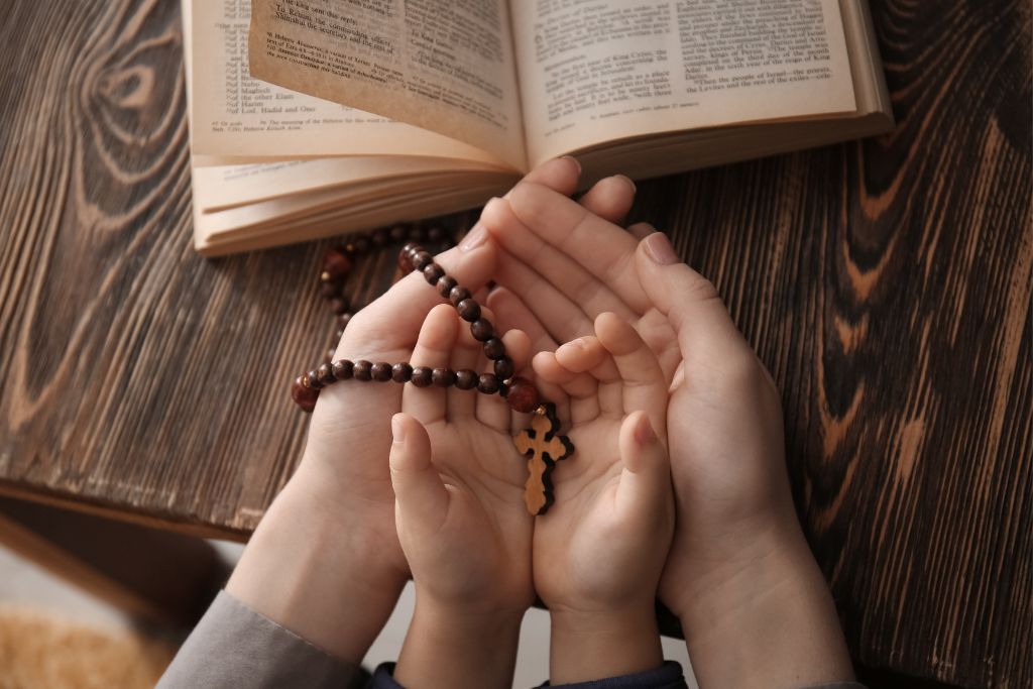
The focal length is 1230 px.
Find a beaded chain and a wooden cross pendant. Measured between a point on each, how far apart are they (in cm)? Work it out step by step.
Beaded chain: at (464, 379), depth ~ 46.2 cm
Wooden cross pendant: at (542, 457), depth ~ 45.7 cm
Gap across the image ~ 4.1 cm
Depth gap = 46.2 - 45.7 = 0.5 cm
Straight-line distance = sqrt(gap across the image**2 + depth gap**2) = sqrt(4.1**2 + 0.5**2) = 4.1 cm
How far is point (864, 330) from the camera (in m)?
0.48
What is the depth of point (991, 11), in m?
0.51
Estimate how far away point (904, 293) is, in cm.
48.7
